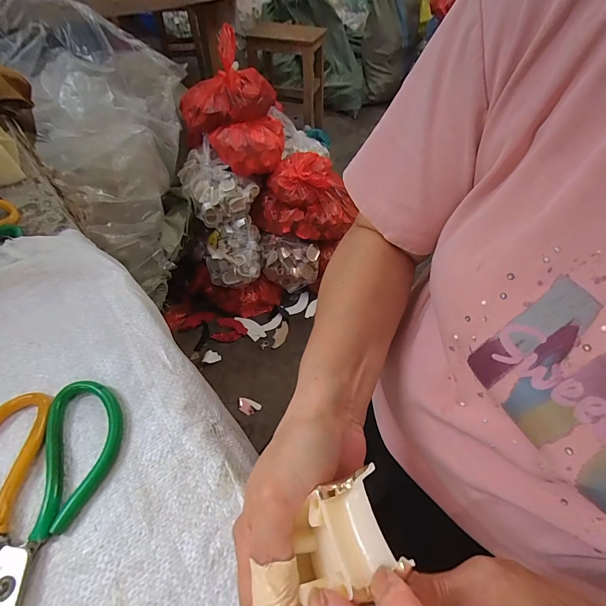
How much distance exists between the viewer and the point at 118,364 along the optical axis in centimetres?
28.8

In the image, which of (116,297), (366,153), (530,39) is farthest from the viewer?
(116,297)

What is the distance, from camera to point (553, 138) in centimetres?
16.8

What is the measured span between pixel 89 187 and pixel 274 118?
1.836 ft

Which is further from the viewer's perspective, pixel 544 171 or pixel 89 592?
pixel 89 592

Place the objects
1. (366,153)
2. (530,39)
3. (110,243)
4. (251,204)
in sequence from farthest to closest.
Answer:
1. (251,204)
2. (110,243)
3. (366,153)
4. (530,39)

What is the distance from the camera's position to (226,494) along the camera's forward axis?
233 mm

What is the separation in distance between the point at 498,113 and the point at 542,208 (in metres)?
0.06

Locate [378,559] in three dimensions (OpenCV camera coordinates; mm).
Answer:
(31, 106, 142)

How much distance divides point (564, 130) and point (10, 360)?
40.9 cm

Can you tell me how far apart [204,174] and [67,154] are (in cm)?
34.3

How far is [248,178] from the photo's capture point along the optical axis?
103.9 centimetres

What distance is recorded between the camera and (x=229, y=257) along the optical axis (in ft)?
3.42

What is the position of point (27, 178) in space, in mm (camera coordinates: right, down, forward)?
(-352, -159, 441)

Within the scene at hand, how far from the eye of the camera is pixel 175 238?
1006 mm

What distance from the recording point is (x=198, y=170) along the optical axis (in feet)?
3.38

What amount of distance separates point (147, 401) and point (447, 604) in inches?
8.94

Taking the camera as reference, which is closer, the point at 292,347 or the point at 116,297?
the point at 116,297

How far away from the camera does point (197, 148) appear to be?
1062 millimetres

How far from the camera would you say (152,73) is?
95.7cm

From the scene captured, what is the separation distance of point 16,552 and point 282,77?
2.79 meters

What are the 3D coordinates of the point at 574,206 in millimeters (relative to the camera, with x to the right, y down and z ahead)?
(128, -45, 163)

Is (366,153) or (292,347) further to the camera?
(292,347)
